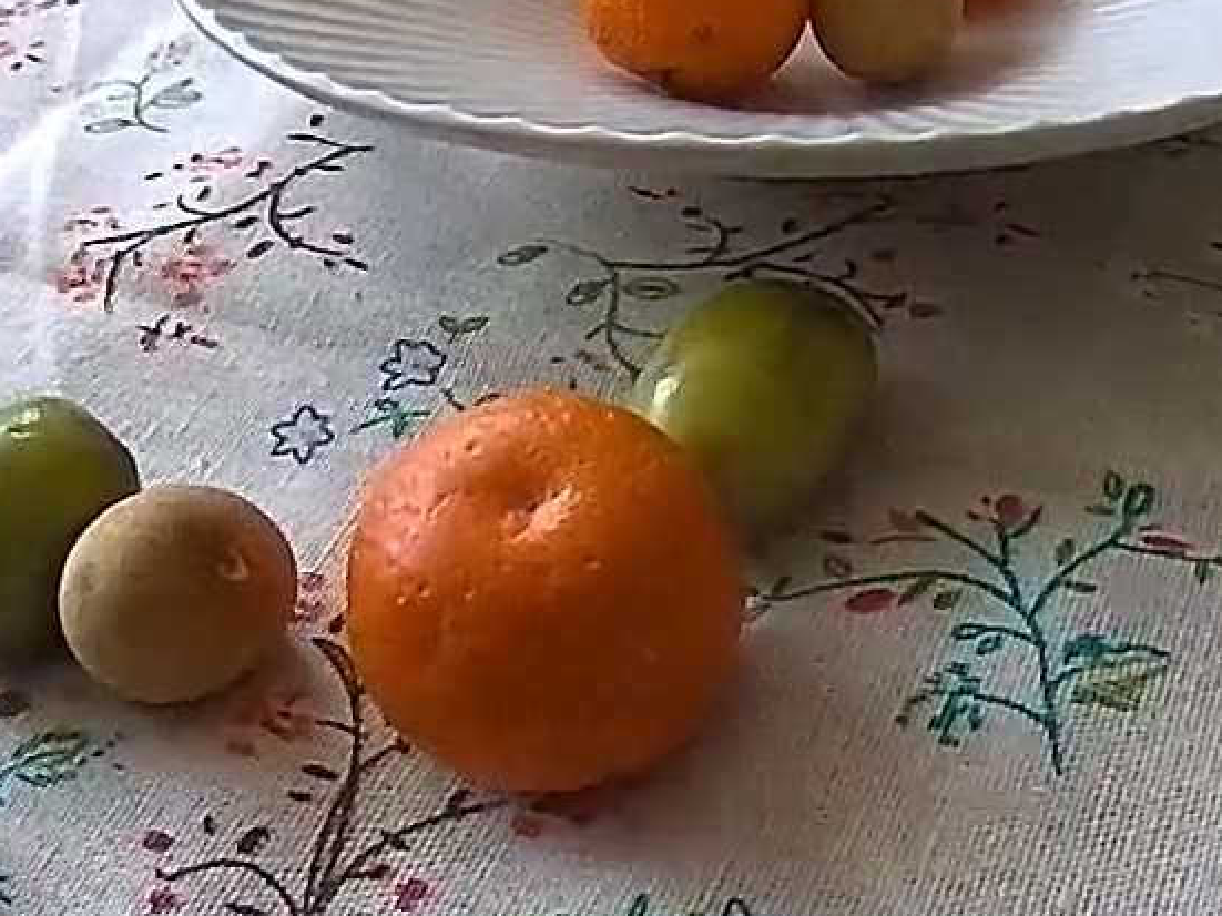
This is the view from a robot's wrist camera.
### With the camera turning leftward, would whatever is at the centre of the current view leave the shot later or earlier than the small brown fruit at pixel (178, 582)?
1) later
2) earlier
2)

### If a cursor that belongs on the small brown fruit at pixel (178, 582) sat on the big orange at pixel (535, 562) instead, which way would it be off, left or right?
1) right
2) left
1)

